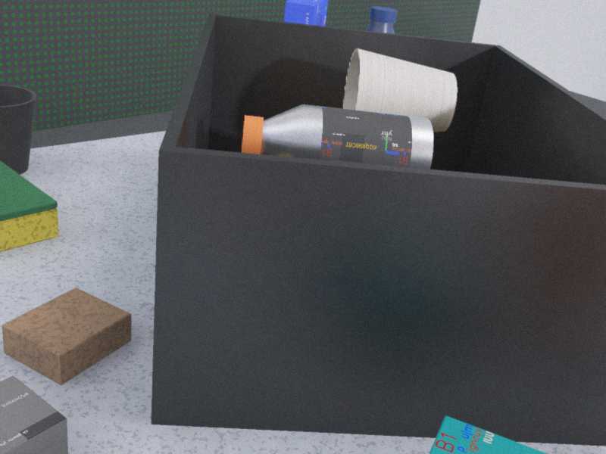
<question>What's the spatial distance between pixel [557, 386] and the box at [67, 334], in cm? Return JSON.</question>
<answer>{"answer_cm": 30.0}</answer>
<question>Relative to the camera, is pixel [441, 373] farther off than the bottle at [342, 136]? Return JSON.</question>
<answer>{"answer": false}</answer>
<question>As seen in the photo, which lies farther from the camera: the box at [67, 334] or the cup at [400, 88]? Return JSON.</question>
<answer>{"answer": "cup"}</answer>
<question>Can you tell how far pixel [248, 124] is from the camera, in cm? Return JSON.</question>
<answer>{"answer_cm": 48.5}</answer>
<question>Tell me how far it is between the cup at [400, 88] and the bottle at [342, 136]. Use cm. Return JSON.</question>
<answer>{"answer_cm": 16.6}</answer>
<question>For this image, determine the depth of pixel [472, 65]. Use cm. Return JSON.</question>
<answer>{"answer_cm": 72.5}</answer>
